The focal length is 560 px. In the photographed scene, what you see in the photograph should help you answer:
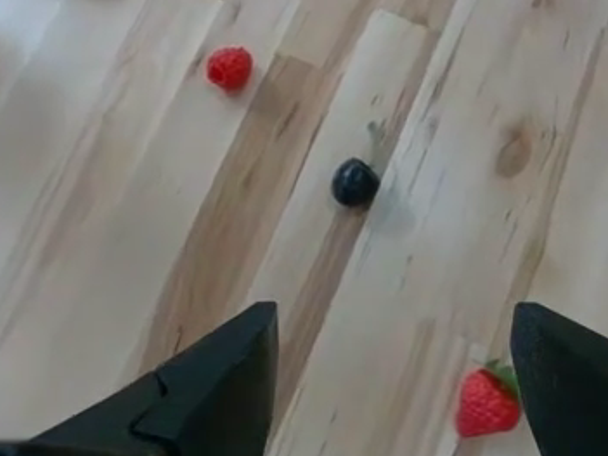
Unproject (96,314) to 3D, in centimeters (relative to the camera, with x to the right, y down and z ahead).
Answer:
(-11.2, 4.7, 31.4)

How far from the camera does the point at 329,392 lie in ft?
0.970

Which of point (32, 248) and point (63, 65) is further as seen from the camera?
point (63, 65)

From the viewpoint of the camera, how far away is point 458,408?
0.946 ft

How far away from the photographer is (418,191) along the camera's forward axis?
31.6cm

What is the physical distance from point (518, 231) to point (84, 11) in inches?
11.53

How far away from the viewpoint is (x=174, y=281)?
315 mm

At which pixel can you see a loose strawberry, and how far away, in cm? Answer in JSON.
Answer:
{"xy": [485, 403], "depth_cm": 26.2}

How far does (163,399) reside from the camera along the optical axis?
6.8 centimetres

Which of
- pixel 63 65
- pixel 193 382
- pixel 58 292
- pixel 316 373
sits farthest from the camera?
pixel 63 65

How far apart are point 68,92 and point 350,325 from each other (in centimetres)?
21.5

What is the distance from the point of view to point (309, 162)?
325 millimetres

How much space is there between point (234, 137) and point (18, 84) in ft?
0.442

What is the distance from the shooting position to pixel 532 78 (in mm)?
327

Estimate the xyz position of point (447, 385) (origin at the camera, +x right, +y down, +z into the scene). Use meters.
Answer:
(0.077, 0.084, 0.292)

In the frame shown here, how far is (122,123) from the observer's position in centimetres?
33.8

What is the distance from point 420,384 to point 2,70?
305 mm

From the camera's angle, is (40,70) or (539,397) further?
(40,70)
